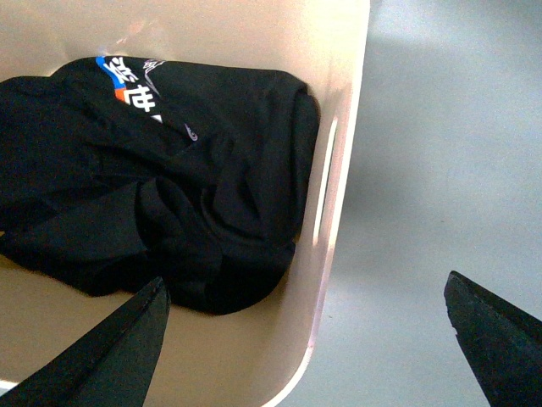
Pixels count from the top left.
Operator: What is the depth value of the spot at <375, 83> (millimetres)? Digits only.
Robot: 396
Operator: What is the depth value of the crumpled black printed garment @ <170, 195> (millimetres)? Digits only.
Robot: 328
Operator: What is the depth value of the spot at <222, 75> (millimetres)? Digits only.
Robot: 319
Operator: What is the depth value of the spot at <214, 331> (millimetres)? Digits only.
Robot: 269
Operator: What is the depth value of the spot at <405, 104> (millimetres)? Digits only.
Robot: 394
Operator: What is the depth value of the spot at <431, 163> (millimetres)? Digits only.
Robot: 390
